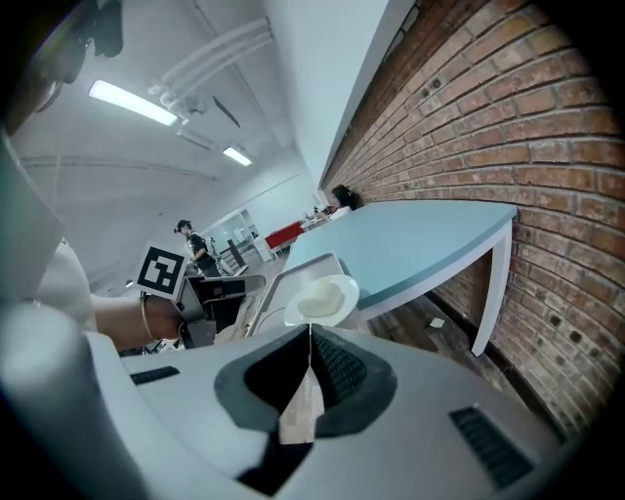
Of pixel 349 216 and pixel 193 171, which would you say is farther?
pixel 193 171

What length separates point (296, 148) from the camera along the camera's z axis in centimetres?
404.2

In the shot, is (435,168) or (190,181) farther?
(190,181)

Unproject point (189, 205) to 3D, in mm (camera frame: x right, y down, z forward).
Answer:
(-4364, -1684, 4277)

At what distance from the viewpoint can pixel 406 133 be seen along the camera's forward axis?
53.3 centimetres

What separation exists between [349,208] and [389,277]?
4.890 feet

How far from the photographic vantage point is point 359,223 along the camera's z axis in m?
0.82

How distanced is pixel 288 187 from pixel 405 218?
14.414ft

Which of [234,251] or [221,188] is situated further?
[234,251]

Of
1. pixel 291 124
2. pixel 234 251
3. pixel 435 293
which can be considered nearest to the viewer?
pixel 435 293

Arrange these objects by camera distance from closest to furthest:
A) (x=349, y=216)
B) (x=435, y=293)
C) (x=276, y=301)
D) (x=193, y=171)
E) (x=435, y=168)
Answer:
(x=276, y=301), (x=435, y=168), (x=435, y=293), (x=349, y=216), (x=193, y=171)

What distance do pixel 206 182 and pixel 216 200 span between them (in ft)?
2.50

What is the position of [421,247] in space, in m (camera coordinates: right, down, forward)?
(0.275, -0.012, 0.319)

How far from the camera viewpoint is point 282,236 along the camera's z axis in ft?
14.02

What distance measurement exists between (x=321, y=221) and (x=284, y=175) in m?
3.03

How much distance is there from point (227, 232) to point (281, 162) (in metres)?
3.02

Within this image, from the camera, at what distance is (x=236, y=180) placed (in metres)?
4.21

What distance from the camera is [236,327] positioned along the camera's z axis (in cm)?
182.0

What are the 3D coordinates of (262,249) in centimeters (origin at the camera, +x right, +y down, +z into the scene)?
(-159.8, -9.3, 462.5)

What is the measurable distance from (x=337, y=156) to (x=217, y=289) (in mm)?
2017

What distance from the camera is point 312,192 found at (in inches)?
173.94

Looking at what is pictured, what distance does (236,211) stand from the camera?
447.4 centimetres

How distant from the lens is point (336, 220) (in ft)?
4.25
